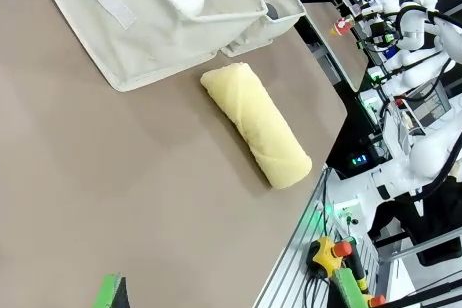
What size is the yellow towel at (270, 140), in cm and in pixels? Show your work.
Actual size ≈ 21.4 cm
Endpoints: (221, 68), (298, 181)
Size in the image = √((298 − 221)² + (181 − 68)²) = 137 px
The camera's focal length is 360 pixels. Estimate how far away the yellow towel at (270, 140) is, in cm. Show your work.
Distance from the camera = focal length × actual size ÷ size in the image = 360 × 21.4 ÷ 137 = 56.2 cm
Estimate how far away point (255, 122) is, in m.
0.551
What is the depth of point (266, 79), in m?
0.767
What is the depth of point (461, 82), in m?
3.258
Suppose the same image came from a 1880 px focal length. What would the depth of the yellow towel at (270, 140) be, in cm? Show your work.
Distance from the camera = focal length × actual size ÷ size in the image = 1880 × 21.4 ÷ 137 = 293.7 cm
